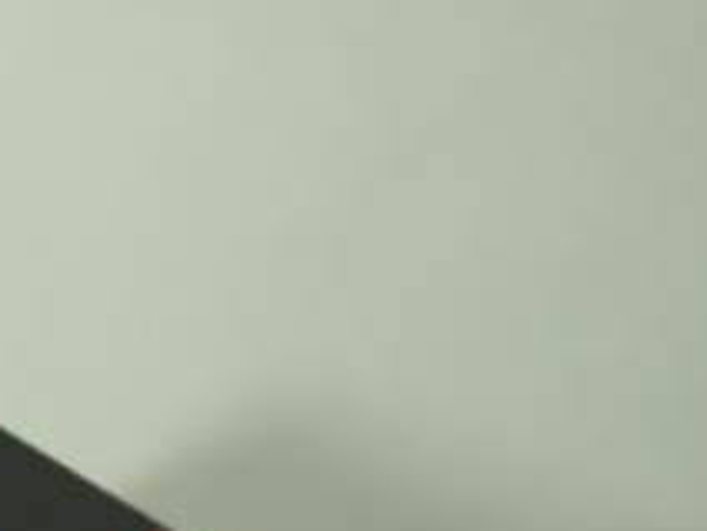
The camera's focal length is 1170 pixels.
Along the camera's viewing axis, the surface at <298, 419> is 23.3 centimetres out.
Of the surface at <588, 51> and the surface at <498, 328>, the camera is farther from the surface at <588, 51>.
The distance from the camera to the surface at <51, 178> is 27.5 centimetres.
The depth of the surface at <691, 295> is 24.1 centimetres.
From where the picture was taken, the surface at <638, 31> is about 28.0 centimetres away.
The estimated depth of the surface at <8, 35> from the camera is 30.5 centimetres.
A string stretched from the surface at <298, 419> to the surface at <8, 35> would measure 14.3 centimetres.
